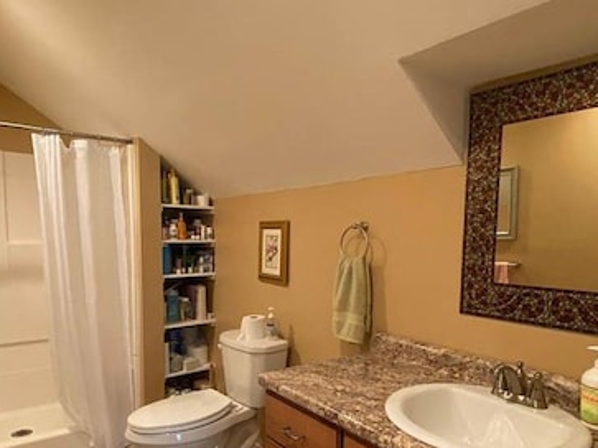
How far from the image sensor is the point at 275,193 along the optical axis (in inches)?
94.8

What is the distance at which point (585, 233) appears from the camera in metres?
1.26

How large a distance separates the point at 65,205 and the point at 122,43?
3.17ft

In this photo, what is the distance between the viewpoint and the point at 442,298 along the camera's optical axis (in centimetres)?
160

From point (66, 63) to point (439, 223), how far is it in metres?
2.00

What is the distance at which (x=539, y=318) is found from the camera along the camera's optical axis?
1322 millimetres

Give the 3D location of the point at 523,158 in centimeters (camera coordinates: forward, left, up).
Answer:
(141, -68, 19)

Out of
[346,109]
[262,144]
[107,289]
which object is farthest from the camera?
[107,289]

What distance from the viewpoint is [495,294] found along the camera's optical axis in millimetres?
1439

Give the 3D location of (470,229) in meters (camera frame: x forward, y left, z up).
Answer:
(1.52, -0.57, -0.03)

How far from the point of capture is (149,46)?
1958 millimetres

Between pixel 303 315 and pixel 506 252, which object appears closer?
pixel 506 252

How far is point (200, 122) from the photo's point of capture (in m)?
2.29

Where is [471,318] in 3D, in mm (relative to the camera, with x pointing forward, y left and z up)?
(1500, -584, -324)

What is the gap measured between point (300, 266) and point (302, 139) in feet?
2.02

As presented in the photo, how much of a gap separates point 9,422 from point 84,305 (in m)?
1.00

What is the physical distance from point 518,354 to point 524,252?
316 mm

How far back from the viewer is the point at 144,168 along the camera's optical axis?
2721 millimetres

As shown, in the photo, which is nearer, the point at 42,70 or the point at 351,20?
the point at 351,20

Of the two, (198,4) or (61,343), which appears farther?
(61,343)

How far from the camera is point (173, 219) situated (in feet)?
9.58

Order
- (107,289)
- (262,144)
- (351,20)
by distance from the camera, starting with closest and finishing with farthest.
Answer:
1. (351,20)
2. (262,144)
3. (107,289)

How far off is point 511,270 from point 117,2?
5.47 ft
